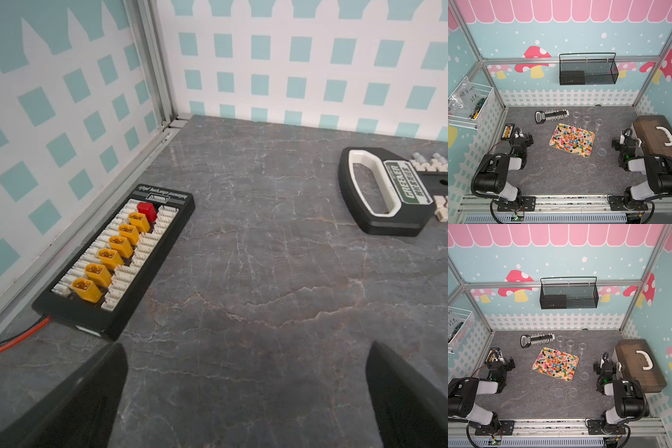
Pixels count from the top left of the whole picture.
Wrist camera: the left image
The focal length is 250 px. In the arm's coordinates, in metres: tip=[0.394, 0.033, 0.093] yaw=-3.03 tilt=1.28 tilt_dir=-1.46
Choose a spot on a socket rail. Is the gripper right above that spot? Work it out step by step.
Socket rail: pixel (424, 198)
Going straight down, the gripper lands at: (244, 412)
Offset right in the picture ≈ 0.185 m
Offset up in the picture ≈ 0.163 m
Picture right, in the arm's axes = (cos(yaw), sin(yaw)) = (cos(-3.03), sin(-3.03)) = (-0.994, -0.111)
Picture up, in the arm's axes = (-sin(yaw), cos(yaw)) = (0.111, -0.994)
Move = offset right * picture right + offset up * picture up = 0.185 * (-0.994, -0.111) + 0.163 * (0.111, -0.994) = (-0.166, -0.183) m
Target = tip + move = (0.394, 0.033) + (-0.166, -0.183) = (0.228, -0.150) m
Length of the move = sqrt((-0.166)^2 + (-0.183)^2) = 0.247 m
Lined up (within 0.02 m)? 0.247 >= 0.02, so no
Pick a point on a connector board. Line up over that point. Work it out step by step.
Connector board: pixel (117, 256)
Going straight down, the gripper lands at: (244, 412)
Offset right in the picture ≈ -0.105 m
Offset up in the picture ≈ 0.096 m
Picture right, in the arm's axes = (cos(yaw), sin(yaw)) = (cos(-3.03), sin(-3.03)) = (-0.994, -0.111)
Picture up, in the arm's axes = (-sin(yaw), cos(yaw)) = (0.111, -0.994)
Move = offset right * picture right + offset up * picture up = -0.105 * (-0.994, -0.111) + 0.096 * (0.111, -0.994) = (0.115, -0.084) m
Target = tip + move = (0.394, 0.033) + (0.115, -0.084) = (0.509, -0.051) m
Length of the move = sqrt(0.115^2 + (-0.084)^2) = 0.142 m
Lined up already (within 0.02 m)? 0.142 >= 0.02, so no
